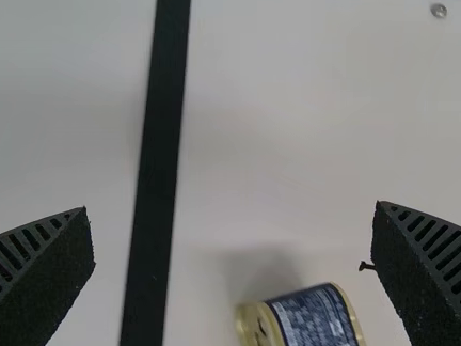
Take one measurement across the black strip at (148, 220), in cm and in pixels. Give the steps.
Real span ≈ 2.4 cm
Endpoints: (133, 219), (172, 223)
Span in the image = √((172 − 133)² + (223 − 219)²) = 39 px
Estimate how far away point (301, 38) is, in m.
0.324
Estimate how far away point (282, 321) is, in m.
0.208
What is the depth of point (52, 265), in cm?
10.0
